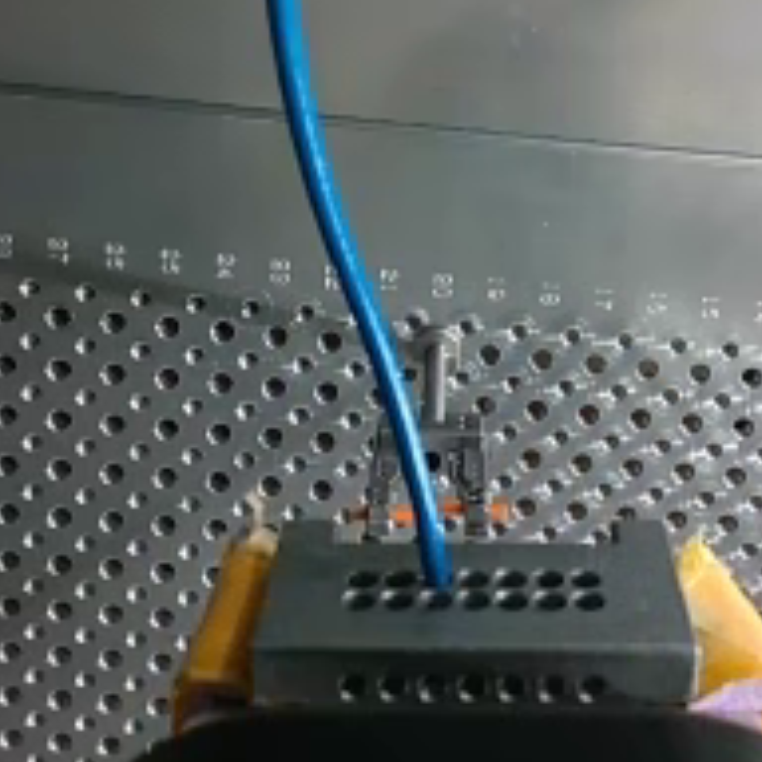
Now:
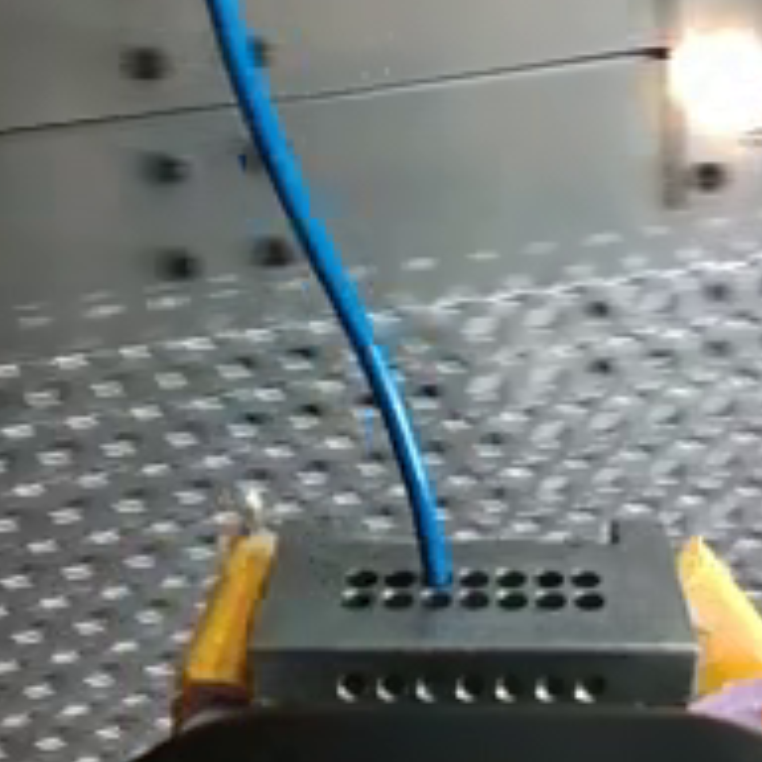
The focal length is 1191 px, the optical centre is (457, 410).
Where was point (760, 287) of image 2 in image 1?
out of view
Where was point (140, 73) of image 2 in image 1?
out of view
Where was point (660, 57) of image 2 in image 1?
out of view
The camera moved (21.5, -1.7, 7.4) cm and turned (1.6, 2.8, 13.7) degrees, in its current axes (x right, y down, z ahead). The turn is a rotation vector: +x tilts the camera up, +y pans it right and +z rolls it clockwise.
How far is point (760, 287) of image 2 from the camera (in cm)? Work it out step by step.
Same point in image 1: out of view, so can't triangulate
Depth by eye: about 40.3 cm
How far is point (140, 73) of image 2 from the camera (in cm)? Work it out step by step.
Same point in image 1: out of view, so can't triangulate
Depth by eye: about 36.1 cm
